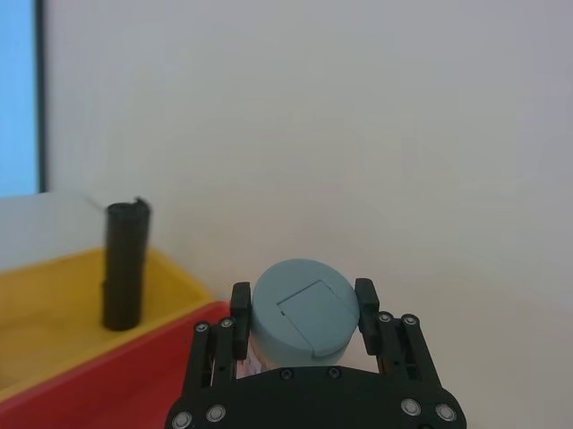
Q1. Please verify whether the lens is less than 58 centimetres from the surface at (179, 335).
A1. yes

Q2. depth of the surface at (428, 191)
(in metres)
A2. Somewhere near 0.31 metres.

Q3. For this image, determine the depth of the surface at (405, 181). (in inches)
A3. Its depth is about 13 inches.

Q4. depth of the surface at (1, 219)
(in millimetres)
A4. Approximately 515 millimetres.

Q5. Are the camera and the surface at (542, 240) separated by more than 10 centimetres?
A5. yes

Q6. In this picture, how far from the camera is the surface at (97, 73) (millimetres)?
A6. I'd say 531 millimetres.

